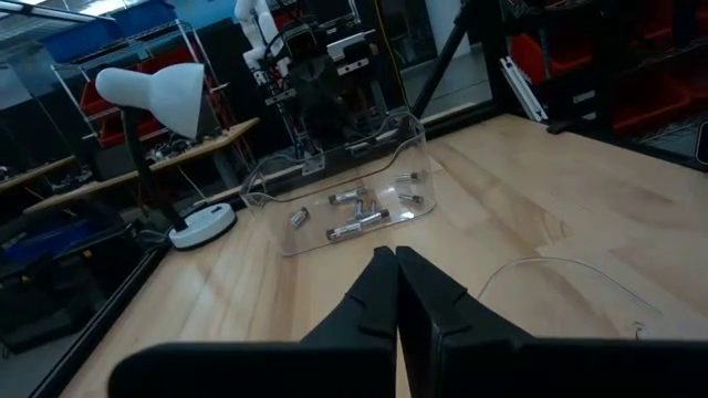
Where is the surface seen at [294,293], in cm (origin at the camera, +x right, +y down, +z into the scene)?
(-7.1, 10.5, 41.3)

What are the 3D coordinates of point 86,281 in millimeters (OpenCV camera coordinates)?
(-1756, 516, 2310)

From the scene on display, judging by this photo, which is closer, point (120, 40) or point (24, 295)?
point (24, 295)

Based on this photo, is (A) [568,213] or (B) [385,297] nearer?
(B) [385,297]

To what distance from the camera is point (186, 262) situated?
0.597 metres

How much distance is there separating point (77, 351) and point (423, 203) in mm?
470

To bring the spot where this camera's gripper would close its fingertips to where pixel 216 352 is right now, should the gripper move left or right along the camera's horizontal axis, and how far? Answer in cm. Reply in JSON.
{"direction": "left", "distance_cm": 2.4}

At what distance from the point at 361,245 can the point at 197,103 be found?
0.358 m

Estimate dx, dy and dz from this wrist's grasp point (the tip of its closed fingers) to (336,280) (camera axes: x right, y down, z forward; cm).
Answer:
(-3.2, 7.0, 30.2)

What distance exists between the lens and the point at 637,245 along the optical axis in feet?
1.002

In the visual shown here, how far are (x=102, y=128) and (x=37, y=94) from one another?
29.85 inches

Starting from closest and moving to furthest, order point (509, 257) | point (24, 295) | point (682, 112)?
1. point (509, 257)
2. point (682, 112)
3. point (24, 295)

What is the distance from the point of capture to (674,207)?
1.092 ft

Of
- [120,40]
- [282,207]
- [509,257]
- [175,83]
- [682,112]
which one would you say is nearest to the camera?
[509,257]

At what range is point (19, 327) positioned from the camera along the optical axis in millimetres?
2386

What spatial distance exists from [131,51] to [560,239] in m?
4.217

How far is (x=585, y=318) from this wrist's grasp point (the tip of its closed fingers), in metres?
0.229

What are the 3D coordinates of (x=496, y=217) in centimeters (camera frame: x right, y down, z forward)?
(16.3, 1.8, 41.7)

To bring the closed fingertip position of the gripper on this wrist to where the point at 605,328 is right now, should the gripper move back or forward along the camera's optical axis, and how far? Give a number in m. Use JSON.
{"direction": "forward", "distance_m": 0.140}

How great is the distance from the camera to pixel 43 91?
140.77 inches

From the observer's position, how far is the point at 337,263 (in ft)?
1.450

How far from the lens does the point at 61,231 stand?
2.696 metres

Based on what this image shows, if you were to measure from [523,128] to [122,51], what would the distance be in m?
4.055

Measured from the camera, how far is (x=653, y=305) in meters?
0.252

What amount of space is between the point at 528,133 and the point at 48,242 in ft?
11.002

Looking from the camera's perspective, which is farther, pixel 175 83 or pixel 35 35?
pixel 35 35

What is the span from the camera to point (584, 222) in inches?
13.99
